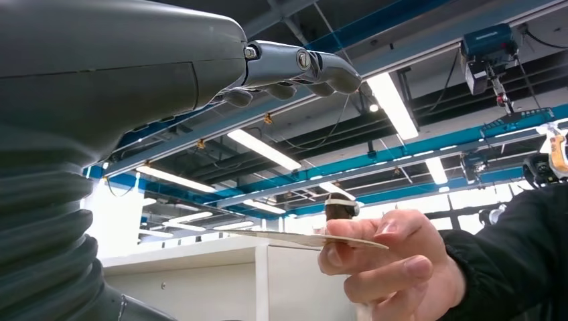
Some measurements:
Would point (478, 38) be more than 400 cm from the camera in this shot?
no

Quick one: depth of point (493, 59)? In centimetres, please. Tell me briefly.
The camera sees point (493, 59) at a depth of 213.5 cm.

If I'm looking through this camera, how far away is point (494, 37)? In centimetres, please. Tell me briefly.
Point (494, 37) has a depth from the camera of 203.6 cm.

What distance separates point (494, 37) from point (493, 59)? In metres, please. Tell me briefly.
Between point (494, 37) and point (493, 59), the distance is 0.174 m.

